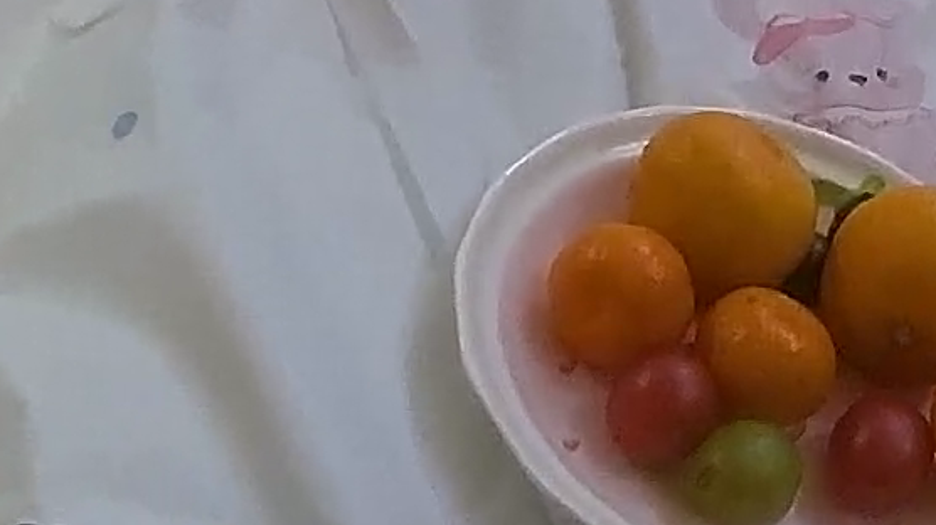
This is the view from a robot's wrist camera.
If air were blown at the small red tomato at (669, 401) from the photo's middle outward, which way would the small red tomato at (669, 401) be pushed, right or left?
right
If the camera turned toward the green fruit at (744, 477) and badly overshot, from which edge of the view would the green fruit at (744, 477) leave, right or left?
left
